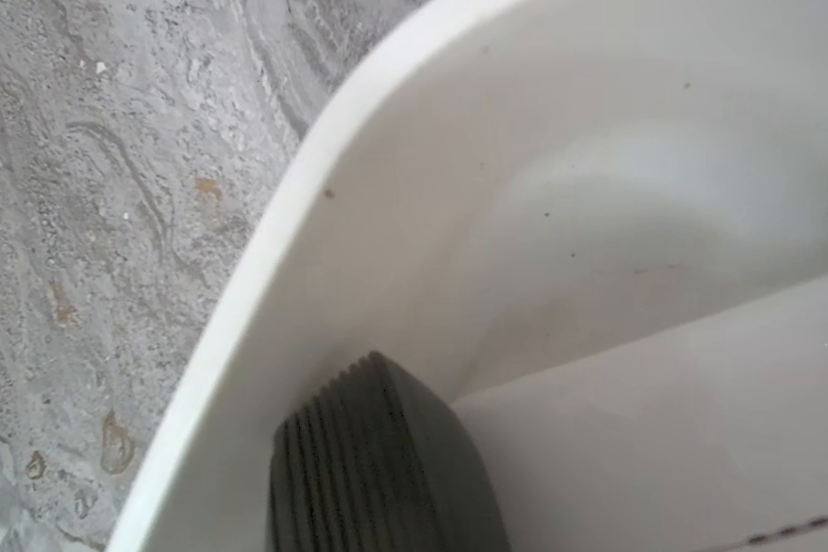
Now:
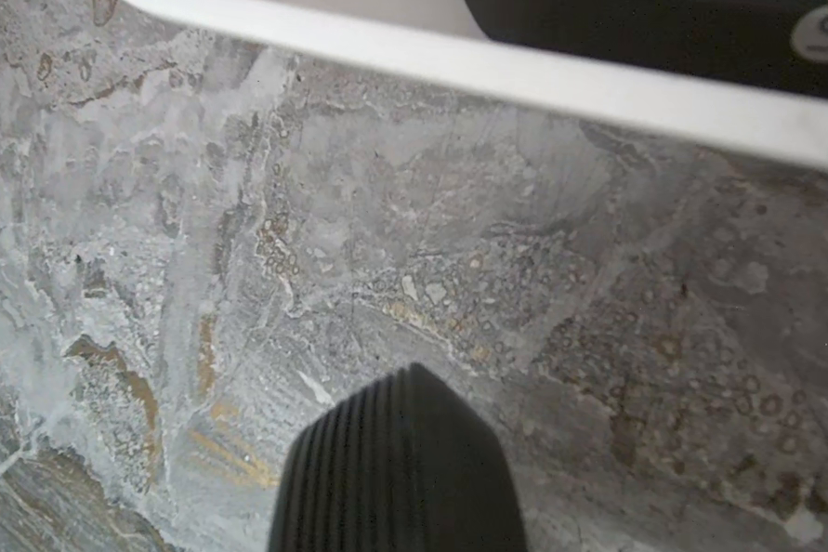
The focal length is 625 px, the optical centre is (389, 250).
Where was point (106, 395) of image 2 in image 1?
out of view
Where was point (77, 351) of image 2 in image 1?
out of view
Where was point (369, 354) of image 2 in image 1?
out of view
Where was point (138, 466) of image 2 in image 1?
out of view
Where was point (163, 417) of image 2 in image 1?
out of view
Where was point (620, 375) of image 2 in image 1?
out of view
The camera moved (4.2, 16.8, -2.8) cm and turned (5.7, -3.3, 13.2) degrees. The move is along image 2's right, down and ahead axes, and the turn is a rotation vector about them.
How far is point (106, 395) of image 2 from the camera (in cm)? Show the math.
In image 1: out of view, so can't triangulate
Estimated depth ~ 21.1 cm
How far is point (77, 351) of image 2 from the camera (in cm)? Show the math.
In image 1: out of view, so can't triangulate
Estimated depth ~ 21.7 cm
